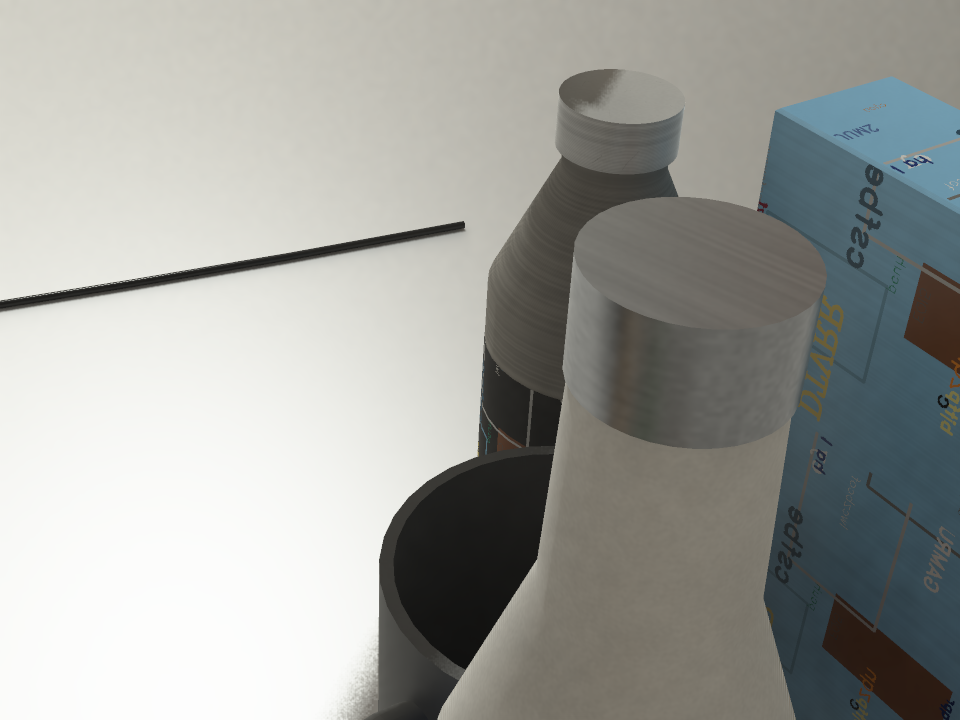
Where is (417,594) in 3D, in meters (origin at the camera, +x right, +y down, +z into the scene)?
(-0.015, 0.055, 0.333)

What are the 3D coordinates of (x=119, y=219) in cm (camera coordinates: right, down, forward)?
(-15.7, -6.1, 62.2)

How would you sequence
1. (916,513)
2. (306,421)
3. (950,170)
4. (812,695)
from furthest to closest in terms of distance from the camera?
(306,421) > (812,695) > (916,513) > (950,170)

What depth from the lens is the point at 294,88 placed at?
737 millimetres

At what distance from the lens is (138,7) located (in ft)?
2.670

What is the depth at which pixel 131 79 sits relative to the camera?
0.737 metres

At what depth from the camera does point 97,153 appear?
2.198 feet

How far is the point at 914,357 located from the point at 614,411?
0.156 m

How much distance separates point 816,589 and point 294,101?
1.476ft

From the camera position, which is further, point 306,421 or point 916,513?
point 306,421

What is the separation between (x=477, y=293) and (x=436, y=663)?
321 mm

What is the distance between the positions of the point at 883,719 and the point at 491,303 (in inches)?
5.54

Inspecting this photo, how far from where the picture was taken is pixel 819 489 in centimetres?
34.4

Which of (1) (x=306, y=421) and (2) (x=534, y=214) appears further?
(1) (x=306, y=421)

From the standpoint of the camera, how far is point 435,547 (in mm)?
332

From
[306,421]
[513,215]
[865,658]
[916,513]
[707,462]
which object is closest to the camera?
[707,462]

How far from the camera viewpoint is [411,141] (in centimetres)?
69.5

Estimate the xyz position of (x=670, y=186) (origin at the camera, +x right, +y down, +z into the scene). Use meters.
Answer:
(0.046, -0.042, 0.348)

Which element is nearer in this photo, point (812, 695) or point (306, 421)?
point (812, 695)

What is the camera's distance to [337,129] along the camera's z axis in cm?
70.1

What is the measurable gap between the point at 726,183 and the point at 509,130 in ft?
0.366

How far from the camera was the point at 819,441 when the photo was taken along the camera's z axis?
1.112 feet

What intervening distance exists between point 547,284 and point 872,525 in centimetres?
9.5
